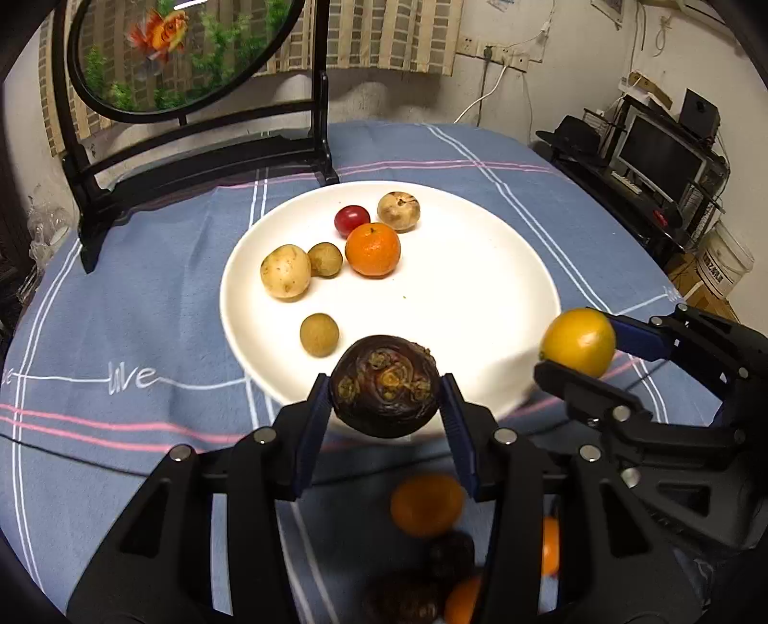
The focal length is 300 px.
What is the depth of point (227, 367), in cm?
17.7
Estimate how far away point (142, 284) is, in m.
0.212
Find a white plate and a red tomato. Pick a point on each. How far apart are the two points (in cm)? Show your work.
White plate: at (468, 291), depth ≈ 23.6 cm
Red tomato: at (348, 217), depth ≈ 24.8 cm
Offset in the image plane ≈ 11.9 cm
Depth offset = 24.8 - 23.6 = 1.2 cm
Total distance = √(offset in the image plane² + depth offset²) = √(11.9² + 1.2²) = 12.0 cm
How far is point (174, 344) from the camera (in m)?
0.182
